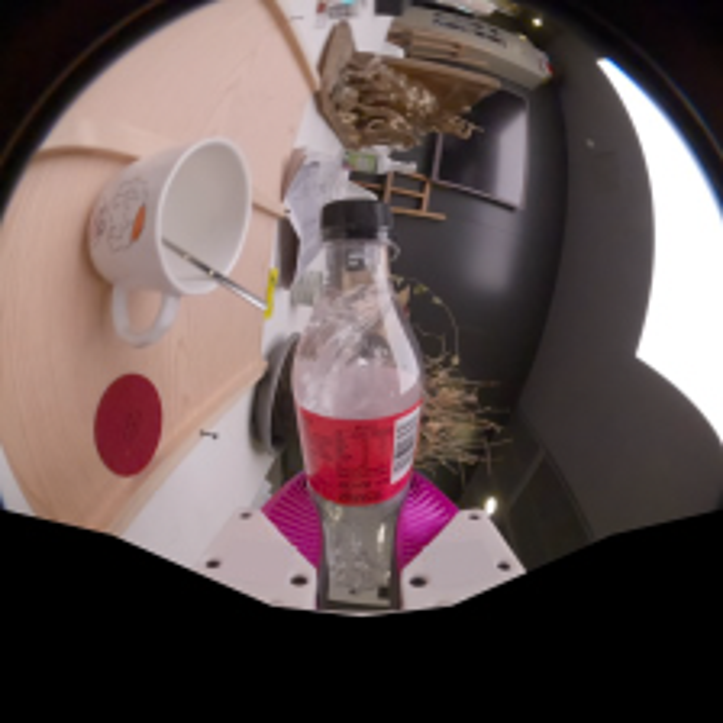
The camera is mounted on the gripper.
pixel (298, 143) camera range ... 38.3 cm
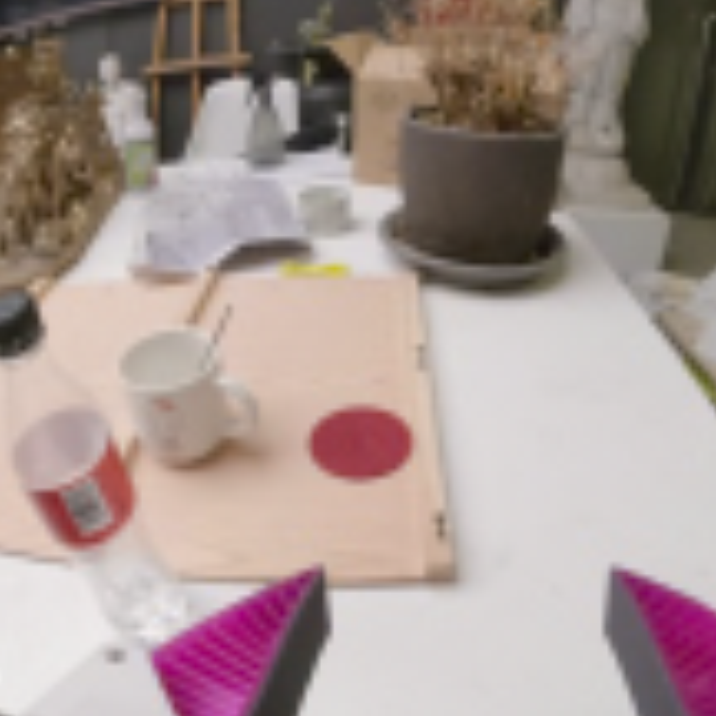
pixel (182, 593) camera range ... 35.5 cm
